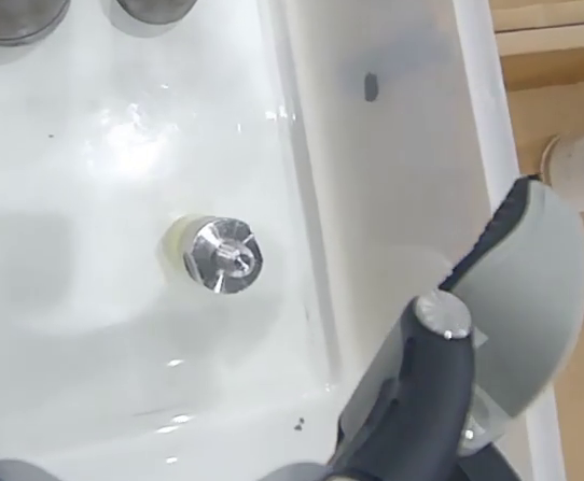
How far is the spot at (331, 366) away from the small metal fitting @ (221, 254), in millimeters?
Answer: Around 95 mm, point to point.
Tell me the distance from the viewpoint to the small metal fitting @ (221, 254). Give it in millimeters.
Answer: I'd say 167 mm.
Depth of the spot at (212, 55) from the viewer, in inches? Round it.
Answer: It's 8 in away.
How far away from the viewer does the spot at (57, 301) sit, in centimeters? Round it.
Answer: Roughly 19 cm from the viewpoint.
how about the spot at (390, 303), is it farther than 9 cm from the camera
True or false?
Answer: true
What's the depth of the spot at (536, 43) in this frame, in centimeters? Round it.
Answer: The depth is 18 cm.
